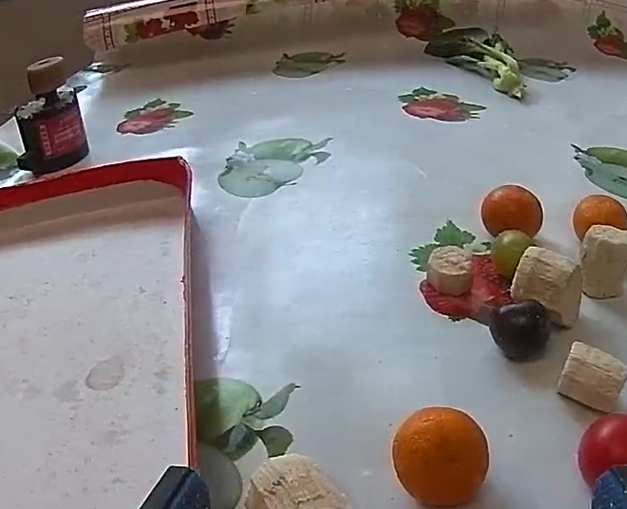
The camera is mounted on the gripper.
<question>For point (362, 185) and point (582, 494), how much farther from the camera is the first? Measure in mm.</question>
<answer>204 millimetres</answer>
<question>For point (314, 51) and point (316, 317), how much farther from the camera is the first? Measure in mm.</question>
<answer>395 millimetres</answer>
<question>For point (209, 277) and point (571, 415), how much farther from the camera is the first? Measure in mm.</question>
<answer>100 millimetres</answer>
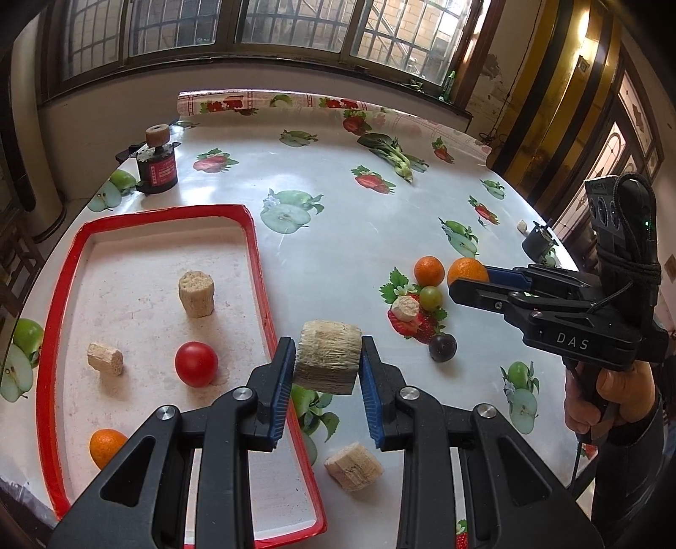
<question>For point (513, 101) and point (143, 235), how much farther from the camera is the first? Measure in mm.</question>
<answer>729 millimetres</answer>
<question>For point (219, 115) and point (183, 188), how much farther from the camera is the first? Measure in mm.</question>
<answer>149 millimetres</answer>
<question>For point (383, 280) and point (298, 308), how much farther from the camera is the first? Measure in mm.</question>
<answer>44 millimetres</answer>
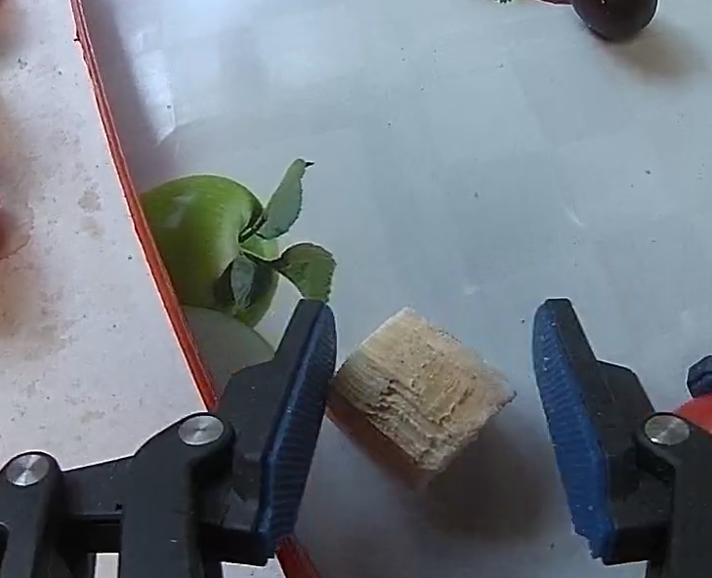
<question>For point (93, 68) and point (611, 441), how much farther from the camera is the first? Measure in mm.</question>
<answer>59 millimetres</answer>
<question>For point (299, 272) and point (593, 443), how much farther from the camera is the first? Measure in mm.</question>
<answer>68 millimetres</answer>
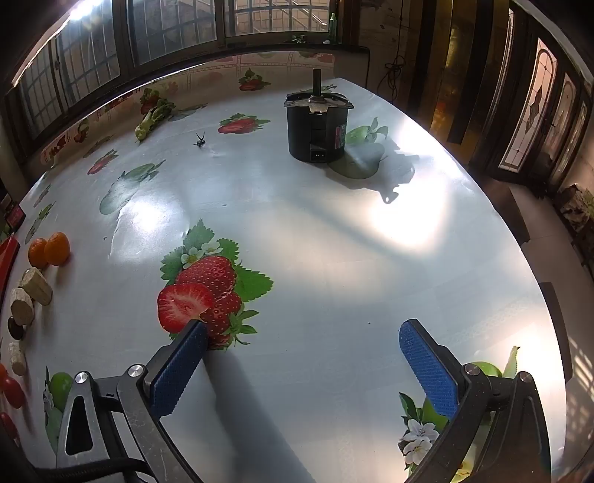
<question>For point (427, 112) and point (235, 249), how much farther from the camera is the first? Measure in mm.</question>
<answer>746 millimetres</answer>
